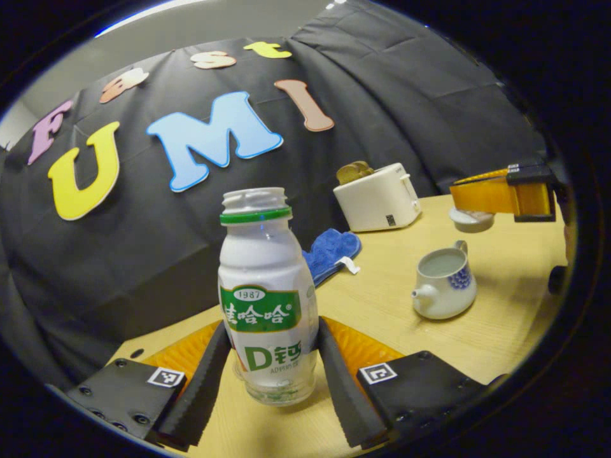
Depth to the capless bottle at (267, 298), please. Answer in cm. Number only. 8.5
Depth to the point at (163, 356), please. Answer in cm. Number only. 6.5
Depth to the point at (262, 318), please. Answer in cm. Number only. 8.5
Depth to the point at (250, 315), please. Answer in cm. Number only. 8.4
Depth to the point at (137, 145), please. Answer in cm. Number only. 36.2
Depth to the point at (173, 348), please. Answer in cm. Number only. 7.5
